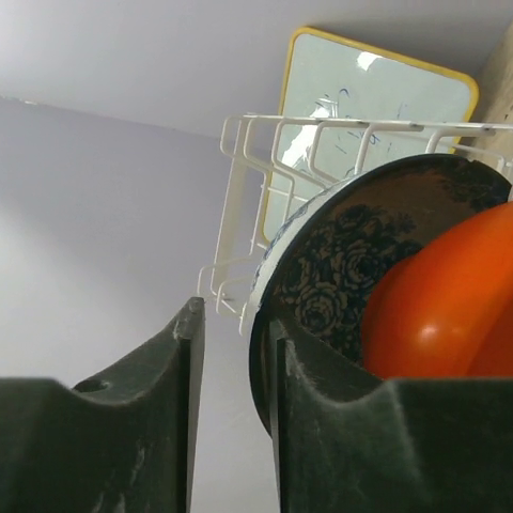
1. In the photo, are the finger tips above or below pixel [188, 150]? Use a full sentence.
The finger tips appear below pixel [188, 150] in the photo.
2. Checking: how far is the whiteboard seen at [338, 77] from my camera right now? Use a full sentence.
The estimated depth of the whiteboard from the camera is 0.45 metres.
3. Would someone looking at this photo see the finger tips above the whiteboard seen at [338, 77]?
No.
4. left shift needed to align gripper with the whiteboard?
No
